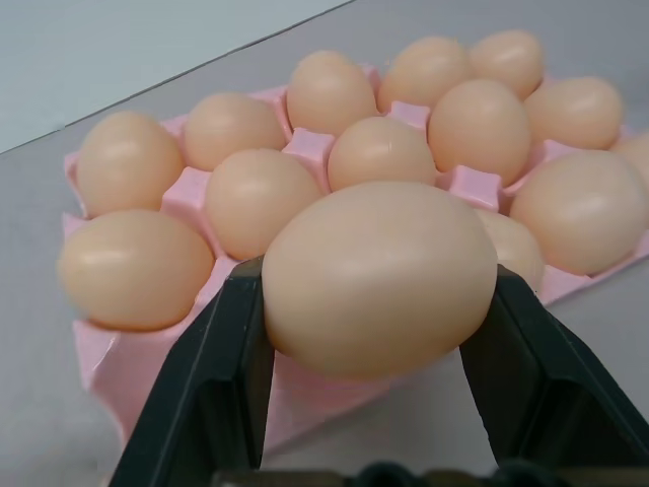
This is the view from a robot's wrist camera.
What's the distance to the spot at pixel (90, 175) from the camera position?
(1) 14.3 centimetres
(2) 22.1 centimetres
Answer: 1
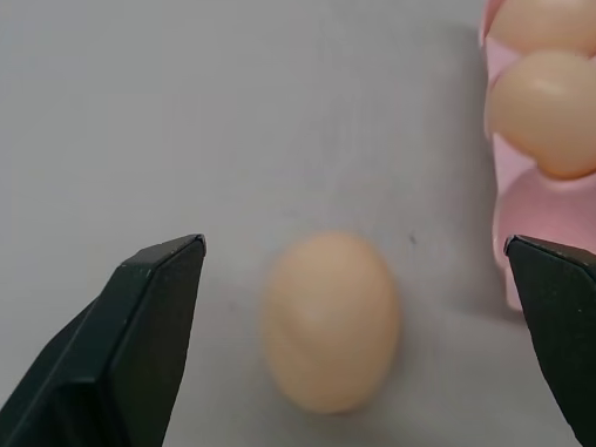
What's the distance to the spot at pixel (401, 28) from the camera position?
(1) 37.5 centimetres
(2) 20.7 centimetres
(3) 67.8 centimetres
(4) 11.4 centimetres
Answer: 2
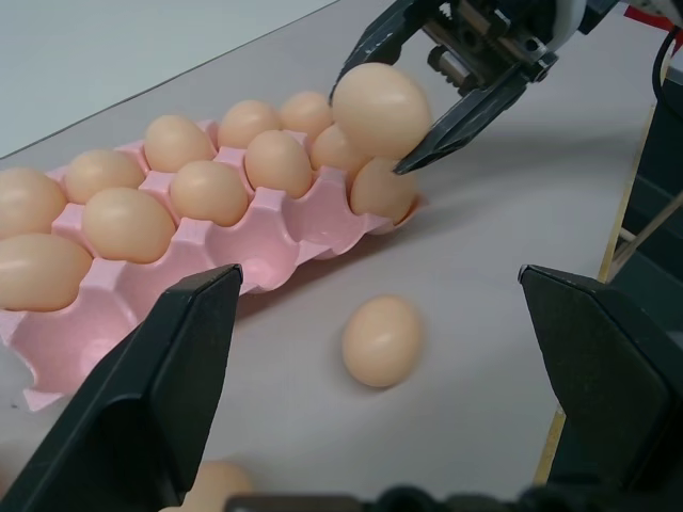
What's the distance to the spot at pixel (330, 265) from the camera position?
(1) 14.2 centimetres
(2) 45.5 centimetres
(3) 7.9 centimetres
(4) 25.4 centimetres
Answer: 4
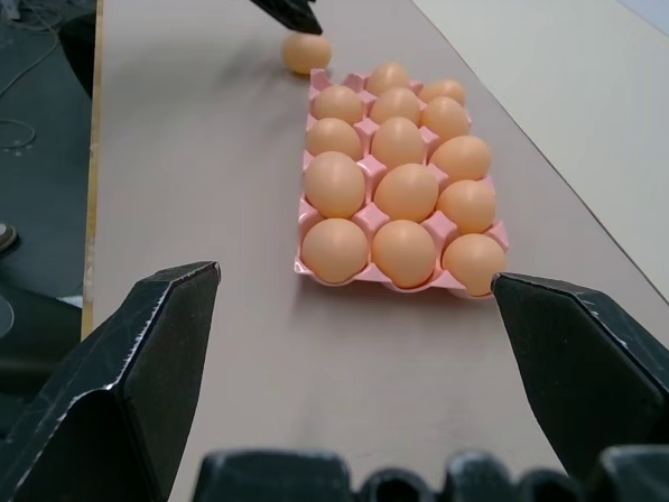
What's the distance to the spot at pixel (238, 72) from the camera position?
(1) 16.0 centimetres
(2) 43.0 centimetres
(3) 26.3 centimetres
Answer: 2
